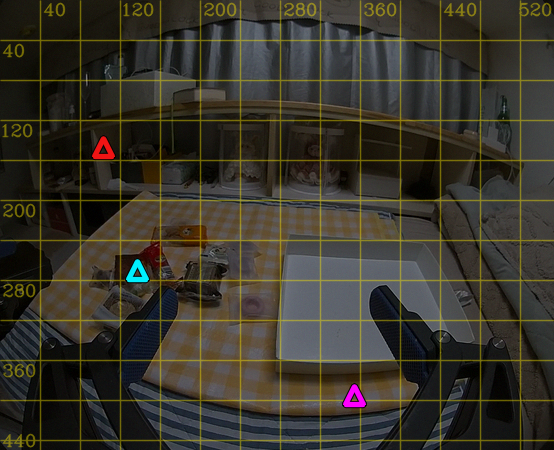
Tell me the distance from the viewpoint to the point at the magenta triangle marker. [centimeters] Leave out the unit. 22.2
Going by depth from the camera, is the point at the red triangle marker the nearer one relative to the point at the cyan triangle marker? nope
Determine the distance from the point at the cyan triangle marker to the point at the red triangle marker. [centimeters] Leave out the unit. 63.5
